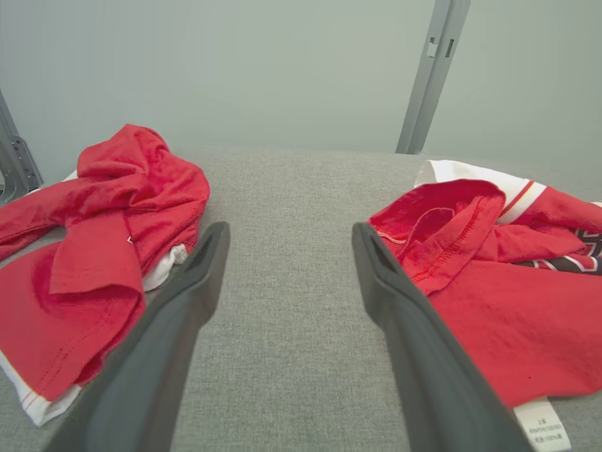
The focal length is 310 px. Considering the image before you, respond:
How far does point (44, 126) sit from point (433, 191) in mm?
801

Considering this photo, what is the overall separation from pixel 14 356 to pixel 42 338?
19 millimetres

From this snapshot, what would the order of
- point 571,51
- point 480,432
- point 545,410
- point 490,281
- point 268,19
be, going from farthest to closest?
point 571,51, point 268,19, point 490,281, point 545,410, point 480,432

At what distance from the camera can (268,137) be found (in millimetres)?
716

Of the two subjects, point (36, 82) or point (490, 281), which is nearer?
point (490, 281)

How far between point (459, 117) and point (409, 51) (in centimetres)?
21.5

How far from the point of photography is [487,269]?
22.3 centimetres

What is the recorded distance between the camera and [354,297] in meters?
0.23

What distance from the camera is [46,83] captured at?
1.892ft

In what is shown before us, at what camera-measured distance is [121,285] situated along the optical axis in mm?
182

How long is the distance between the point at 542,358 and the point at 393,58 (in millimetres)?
640

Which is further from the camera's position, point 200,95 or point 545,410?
point 200,95

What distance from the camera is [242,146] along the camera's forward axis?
41.5 cm

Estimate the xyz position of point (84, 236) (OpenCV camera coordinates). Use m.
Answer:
(-0.153, 0.007, 0.205)

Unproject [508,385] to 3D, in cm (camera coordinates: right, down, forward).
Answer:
(11.7, 9.0, 17.9)

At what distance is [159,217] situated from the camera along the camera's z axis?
0.22m

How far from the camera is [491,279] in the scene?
0.22 m

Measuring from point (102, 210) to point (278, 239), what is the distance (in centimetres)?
14.4

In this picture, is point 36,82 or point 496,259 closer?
point 496,259

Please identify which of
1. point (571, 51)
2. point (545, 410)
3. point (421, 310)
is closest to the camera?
point (421, 310)

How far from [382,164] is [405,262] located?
0.20m

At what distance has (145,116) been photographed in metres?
0.65

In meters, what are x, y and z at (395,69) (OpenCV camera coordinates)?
(0.205, -0.343, 0.670)
